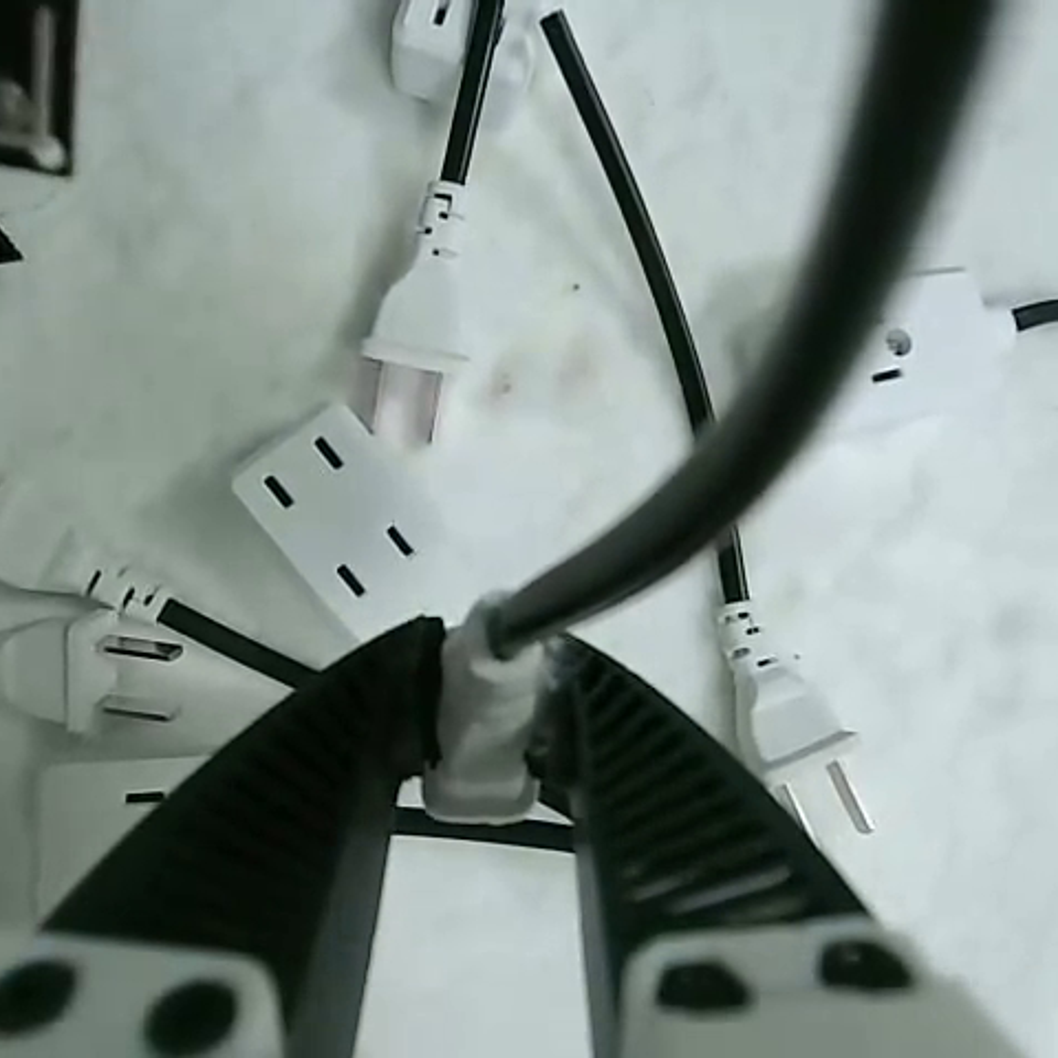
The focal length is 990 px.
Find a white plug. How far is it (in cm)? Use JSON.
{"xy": [483, 741], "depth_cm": 12.4}
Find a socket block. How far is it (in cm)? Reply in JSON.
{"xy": [959, 353], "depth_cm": 20.7}
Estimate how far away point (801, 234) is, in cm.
22.8
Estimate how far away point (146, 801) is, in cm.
17.9
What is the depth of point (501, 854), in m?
0.203
